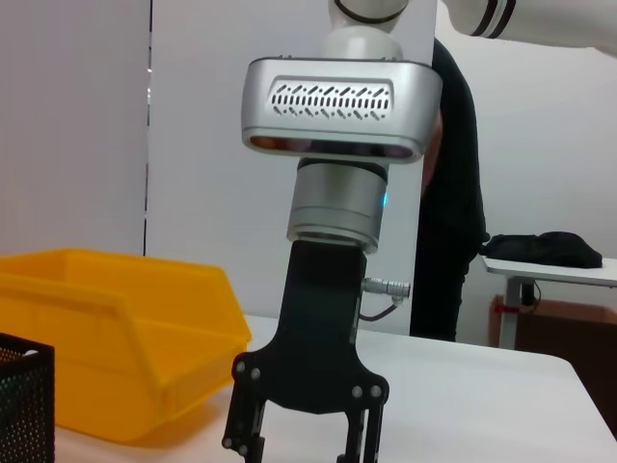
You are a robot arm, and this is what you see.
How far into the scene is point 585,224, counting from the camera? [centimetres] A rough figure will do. 270
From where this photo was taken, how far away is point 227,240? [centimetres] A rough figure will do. 86
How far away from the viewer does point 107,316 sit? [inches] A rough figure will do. 17
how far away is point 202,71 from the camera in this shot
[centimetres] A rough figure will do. 84
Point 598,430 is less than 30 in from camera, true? yep
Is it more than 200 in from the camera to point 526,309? nope
